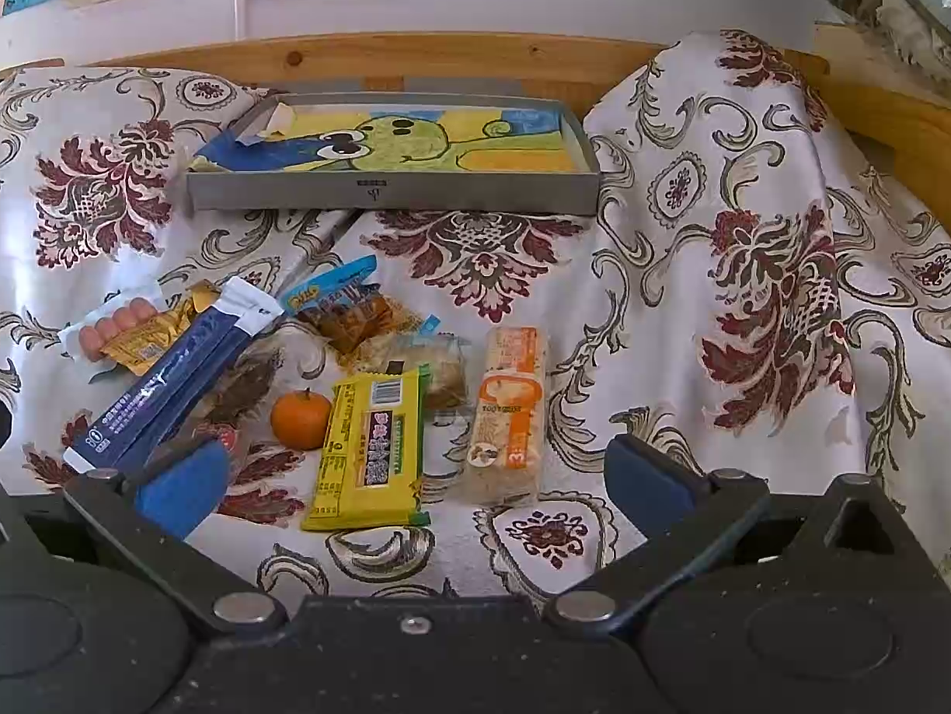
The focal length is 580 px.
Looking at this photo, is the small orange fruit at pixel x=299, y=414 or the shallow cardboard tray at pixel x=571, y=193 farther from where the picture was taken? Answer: The shallow cardboard tray.
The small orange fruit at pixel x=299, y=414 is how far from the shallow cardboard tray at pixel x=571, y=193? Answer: ~27 centimeters.
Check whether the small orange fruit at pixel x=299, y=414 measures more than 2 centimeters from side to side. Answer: Yes.
